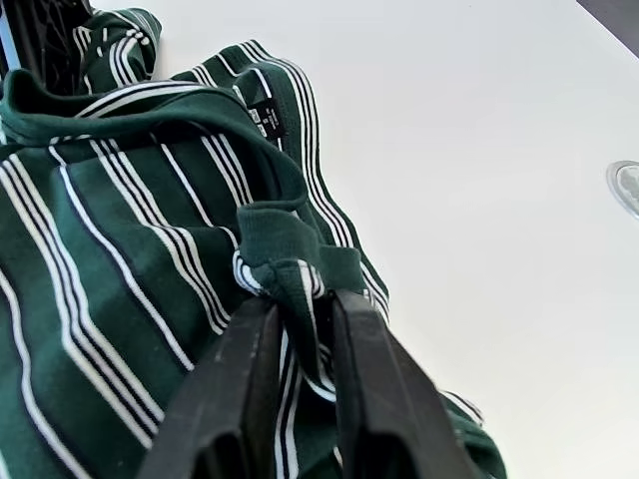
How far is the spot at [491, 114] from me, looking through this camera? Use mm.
about 226 millimetres
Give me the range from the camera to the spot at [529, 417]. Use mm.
about 141 millimetres
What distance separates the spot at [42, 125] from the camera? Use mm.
about 113 millimetres
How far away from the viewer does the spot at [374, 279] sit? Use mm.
about 160 millimetres
